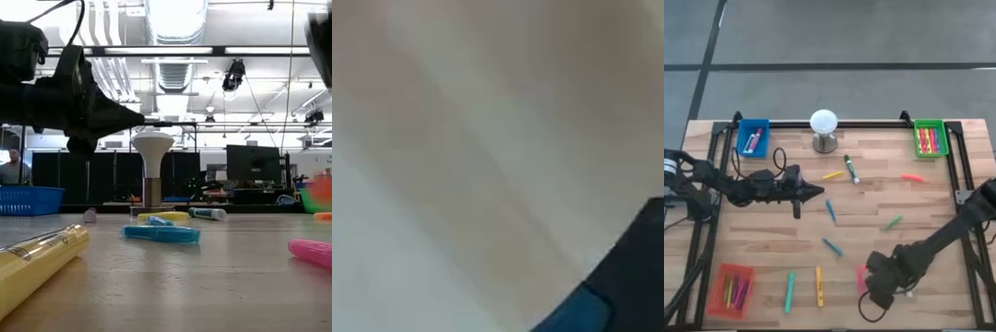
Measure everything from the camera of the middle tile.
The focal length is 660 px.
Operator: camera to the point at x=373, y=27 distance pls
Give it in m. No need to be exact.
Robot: 0.14 m
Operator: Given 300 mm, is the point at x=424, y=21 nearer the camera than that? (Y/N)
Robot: Y
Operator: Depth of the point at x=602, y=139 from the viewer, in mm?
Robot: 133 mm
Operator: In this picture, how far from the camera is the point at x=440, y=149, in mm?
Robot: 148 mm
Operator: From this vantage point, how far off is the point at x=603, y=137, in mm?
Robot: 133 mm
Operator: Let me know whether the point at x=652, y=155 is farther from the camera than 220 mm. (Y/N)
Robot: N
